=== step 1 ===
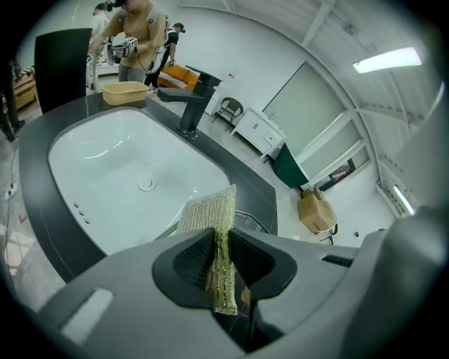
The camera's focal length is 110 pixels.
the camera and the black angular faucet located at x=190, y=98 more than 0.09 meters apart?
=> Yes
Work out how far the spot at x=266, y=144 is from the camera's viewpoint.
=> 2.34 meters
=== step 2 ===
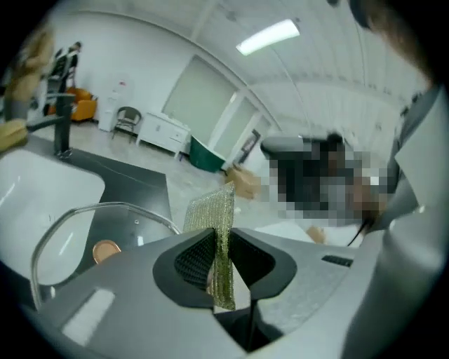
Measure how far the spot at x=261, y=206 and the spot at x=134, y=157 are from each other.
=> 3.35 meters
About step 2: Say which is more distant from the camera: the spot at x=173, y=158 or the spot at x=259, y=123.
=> The spot at x=259, y=123
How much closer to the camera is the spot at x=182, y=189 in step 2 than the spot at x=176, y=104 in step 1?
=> 0.34 meters
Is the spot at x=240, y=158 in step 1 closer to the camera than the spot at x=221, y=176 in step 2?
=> Yes
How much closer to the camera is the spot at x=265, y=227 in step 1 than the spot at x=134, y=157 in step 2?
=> 1.28 meters
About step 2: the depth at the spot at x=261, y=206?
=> 3.06 meters
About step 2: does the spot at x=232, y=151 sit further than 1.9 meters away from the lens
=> Yes
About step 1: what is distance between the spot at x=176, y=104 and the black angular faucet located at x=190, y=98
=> 2.56 meters
